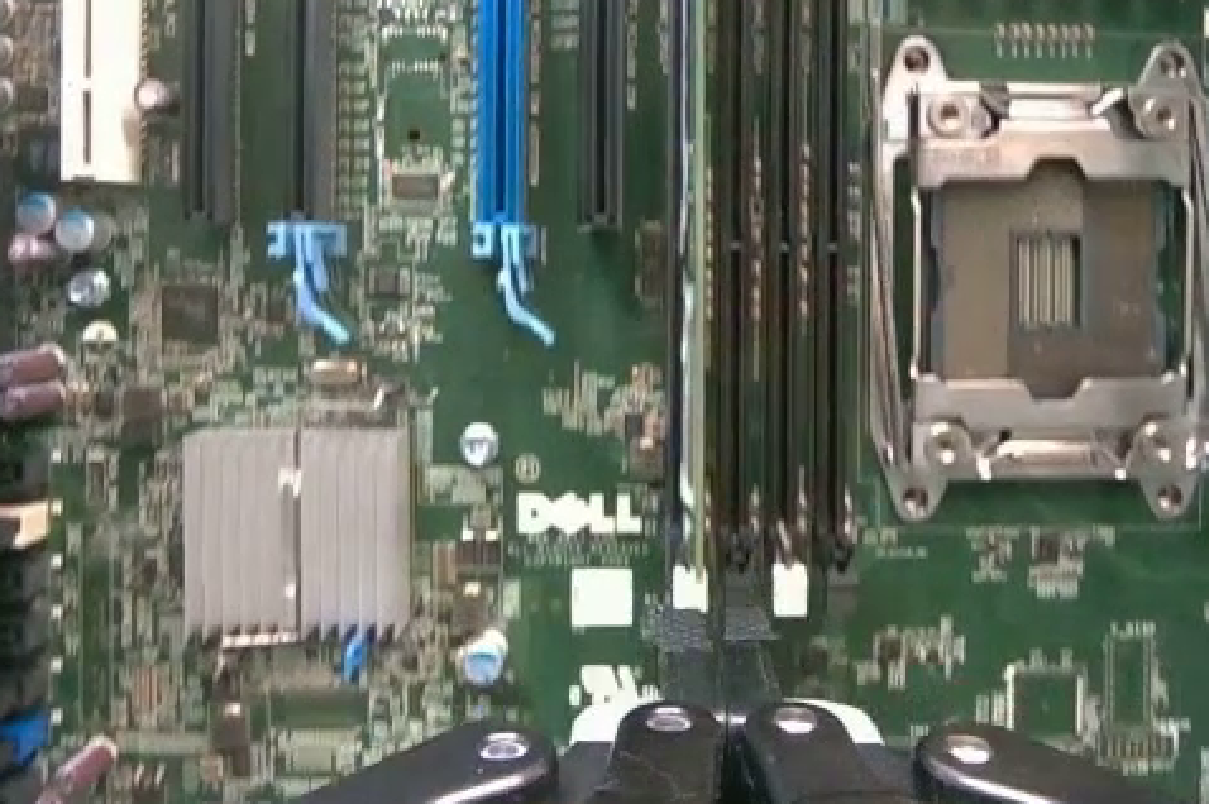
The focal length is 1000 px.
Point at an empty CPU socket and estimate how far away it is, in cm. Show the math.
Pixel: (1043, 271)
Opposite edges: (1038, 85), (1042, 480)
Size in pixels = √((1042 − 1038)² + (480 − 85)²) = 395 px
Real size ≈ 8.4 cm
Distance = focal length × real size ÷ size in pixels = 1000 × 8.4 ÷ 395 = 21.3 cm
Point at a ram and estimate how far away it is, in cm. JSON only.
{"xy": [689, 211], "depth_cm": 20.0}
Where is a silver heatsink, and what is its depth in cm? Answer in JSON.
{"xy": [297, 529], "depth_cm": 20.6}
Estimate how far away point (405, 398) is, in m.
0.21
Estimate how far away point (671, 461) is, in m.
0.21
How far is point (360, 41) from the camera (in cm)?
21.2
